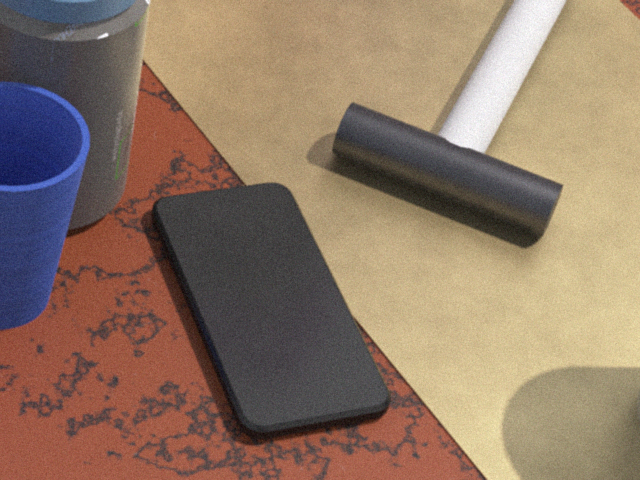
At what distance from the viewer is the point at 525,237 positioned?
37.43 inches

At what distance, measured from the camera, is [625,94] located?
1042 mm

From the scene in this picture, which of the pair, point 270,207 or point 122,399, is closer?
point 122,399

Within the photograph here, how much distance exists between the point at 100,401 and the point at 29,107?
0.420 ft

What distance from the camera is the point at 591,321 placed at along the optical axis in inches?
36.13

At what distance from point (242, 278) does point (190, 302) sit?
28 millimetres

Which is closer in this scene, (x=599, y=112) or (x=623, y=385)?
(x=623, y=385)

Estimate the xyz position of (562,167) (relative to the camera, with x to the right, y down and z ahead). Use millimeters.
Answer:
(122, -36, 992)

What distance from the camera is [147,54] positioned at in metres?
1.00

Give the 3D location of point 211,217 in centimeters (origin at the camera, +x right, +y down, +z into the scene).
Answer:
(-5.0, -1.0, 91.3)

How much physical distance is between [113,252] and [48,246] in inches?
3.05

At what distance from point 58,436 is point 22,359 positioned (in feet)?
0.15

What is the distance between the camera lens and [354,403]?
0.85m

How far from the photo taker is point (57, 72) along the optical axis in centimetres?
82.7

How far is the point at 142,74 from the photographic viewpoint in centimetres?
99.0

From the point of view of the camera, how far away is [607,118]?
102.5cm

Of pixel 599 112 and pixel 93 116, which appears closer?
pixel 93 116
